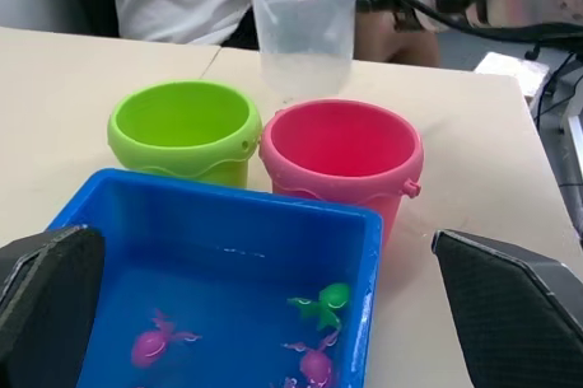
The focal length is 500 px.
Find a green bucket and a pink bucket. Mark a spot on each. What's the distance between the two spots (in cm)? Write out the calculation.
Green bucket: pixel (194, 130), depth ≈ 45.5 cm
Pink bucket: pixel (340, 152), depth ≈ 42.2 cm
Gap across the image ≈ 12.9 cm
Depth gap = 45.5 - 42.2 = 3.3 cm
Total distance = sqrt(gap across the image^2 + depth gap^2) = sqrt(12.9^2 + 3.3^2) = 13.3 cm
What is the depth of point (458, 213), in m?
0.447
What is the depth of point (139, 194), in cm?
35.7
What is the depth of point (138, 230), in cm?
37.3
